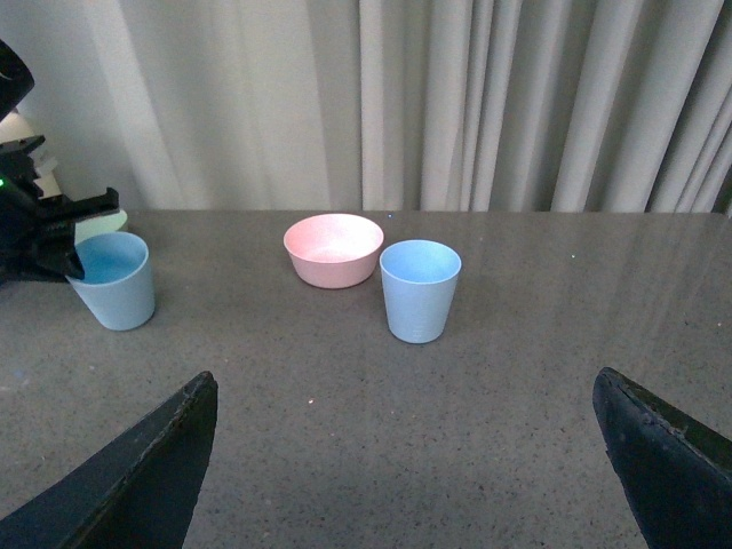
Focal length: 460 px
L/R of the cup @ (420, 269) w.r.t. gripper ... right
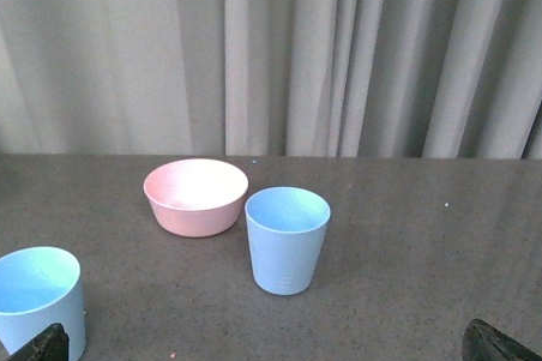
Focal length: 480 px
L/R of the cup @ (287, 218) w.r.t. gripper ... right
